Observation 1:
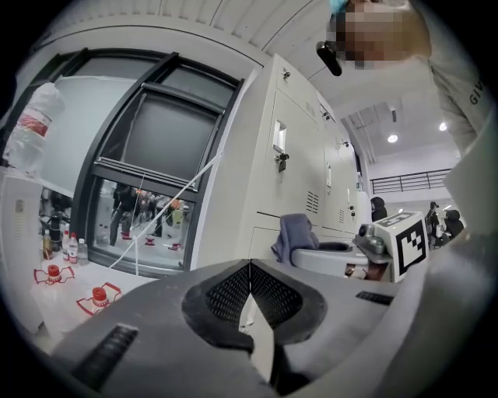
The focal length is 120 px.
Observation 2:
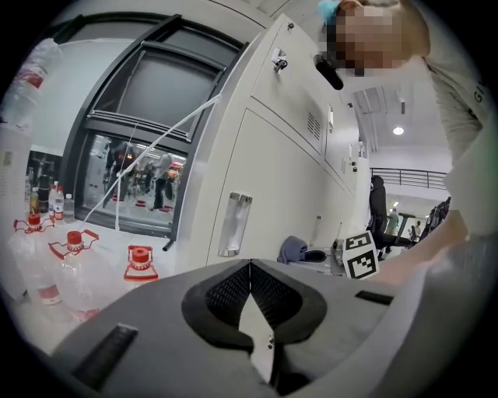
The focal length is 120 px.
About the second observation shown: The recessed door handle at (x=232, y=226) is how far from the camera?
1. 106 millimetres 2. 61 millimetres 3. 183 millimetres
3.
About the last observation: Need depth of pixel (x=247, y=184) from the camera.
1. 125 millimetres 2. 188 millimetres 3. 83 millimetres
2.
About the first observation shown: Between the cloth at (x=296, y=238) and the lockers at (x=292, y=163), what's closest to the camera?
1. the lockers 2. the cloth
2.
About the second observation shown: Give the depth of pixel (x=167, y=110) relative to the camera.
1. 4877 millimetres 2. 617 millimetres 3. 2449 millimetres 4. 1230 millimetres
2.
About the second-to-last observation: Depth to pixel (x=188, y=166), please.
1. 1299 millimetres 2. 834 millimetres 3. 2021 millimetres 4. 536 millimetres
2.
